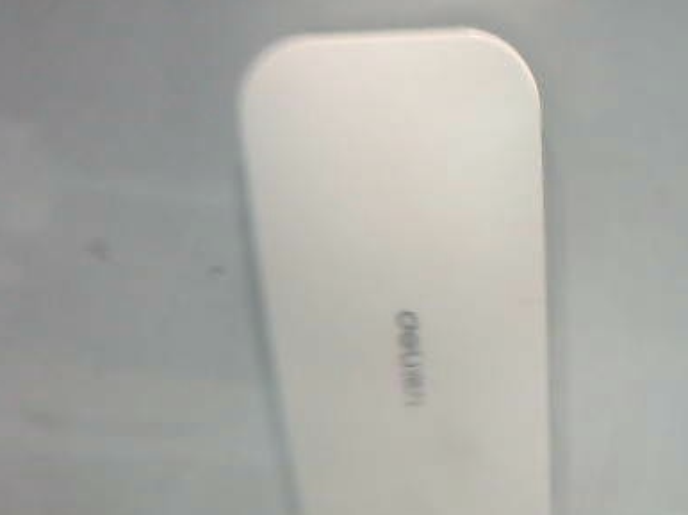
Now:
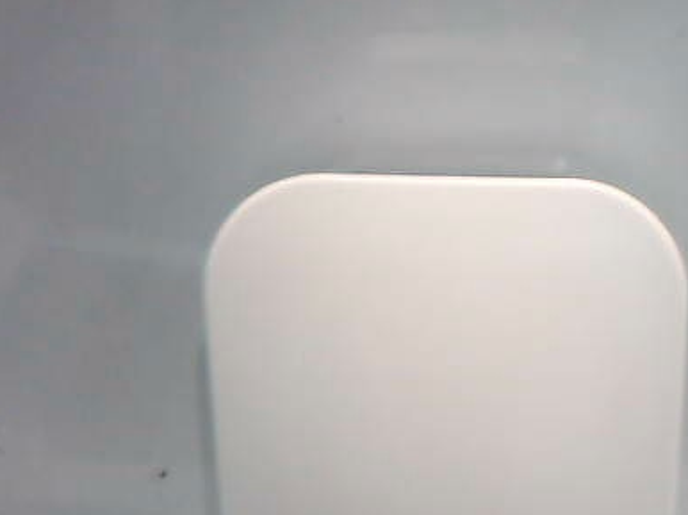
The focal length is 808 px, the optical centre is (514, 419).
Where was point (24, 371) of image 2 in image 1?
[117, 204]
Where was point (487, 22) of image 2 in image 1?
out of view
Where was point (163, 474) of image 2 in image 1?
[215, 270]
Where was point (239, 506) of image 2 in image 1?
[270, 296]
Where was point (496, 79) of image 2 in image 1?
out of view
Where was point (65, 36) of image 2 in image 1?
out of view
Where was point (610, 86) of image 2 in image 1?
out of view
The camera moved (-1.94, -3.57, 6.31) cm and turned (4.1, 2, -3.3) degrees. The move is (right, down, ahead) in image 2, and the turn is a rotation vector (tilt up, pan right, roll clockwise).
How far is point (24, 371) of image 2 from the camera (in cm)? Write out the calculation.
Match in image 1: (117, 204)
Lens distortion: small
With the camera's turn undone = (117, 204) rotated by (-4.1, -2, 3.3) degrees = (100, 238)
Parallax in y = 238 - 371 = -133 px
Pixels from centre = 238 - 419 = -181 px
Depth = (focal length * move down - pixels from centre * move ahead) / parallax = (808 * (-3.57) - (-181) * 6.31) / (-133) = (-2884.56 - (-1142.11)) / (-133) = -1742.45 / (-133) = 13.1 cm
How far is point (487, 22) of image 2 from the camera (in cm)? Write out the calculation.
Match in image 1: out of view, so can't triangulate
Estimated depth ~ 11.9 cm
